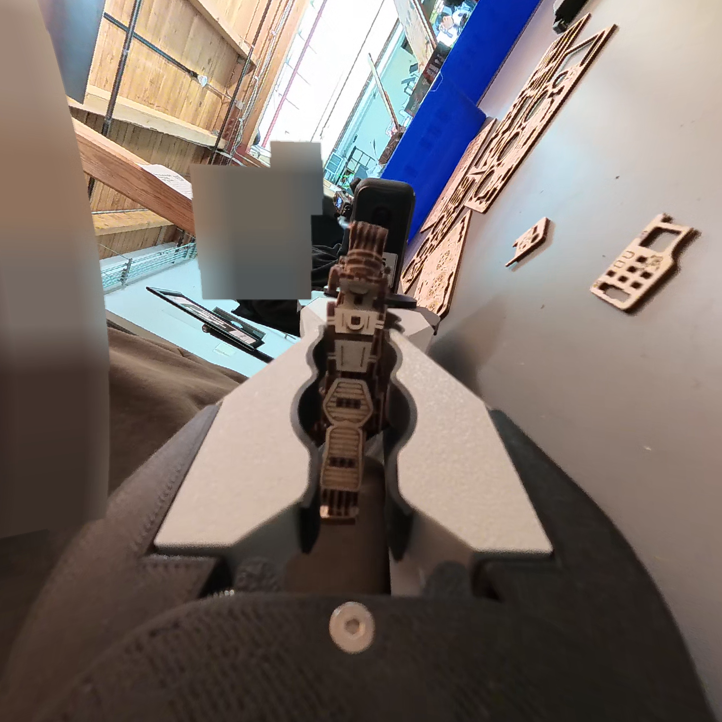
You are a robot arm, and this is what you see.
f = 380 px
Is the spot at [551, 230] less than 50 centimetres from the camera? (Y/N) Y
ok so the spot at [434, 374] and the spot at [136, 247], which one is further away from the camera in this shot the spot at [136, 247]
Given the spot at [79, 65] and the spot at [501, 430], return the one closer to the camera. the spot at [501, 430]
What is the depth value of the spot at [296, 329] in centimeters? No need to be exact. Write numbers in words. one hundred thirty-nine centimetres
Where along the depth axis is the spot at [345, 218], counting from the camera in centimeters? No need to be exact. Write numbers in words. one hundred ninety-one centimetres
